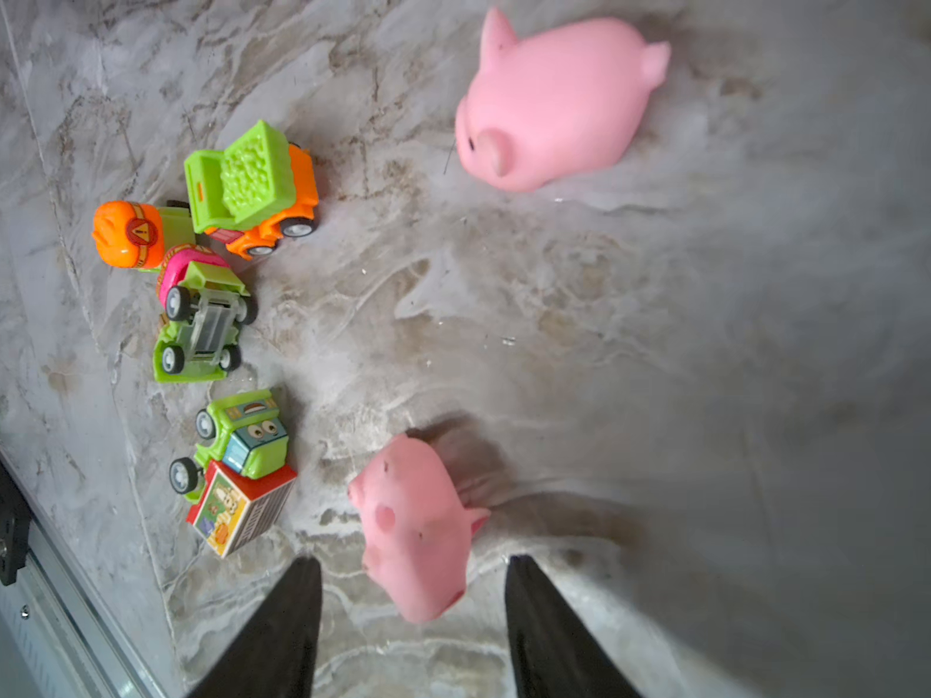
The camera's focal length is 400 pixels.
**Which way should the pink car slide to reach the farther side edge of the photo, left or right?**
Right.

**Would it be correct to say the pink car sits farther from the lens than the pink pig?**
Yes.

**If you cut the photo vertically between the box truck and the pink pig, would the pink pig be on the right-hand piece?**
Yes.

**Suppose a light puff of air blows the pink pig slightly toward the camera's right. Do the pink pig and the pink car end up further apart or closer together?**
Further apart.

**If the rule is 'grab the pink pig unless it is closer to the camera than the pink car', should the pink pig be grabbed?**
No.

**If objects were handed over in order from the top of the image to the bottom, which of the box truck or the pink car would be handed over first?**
The pink car.

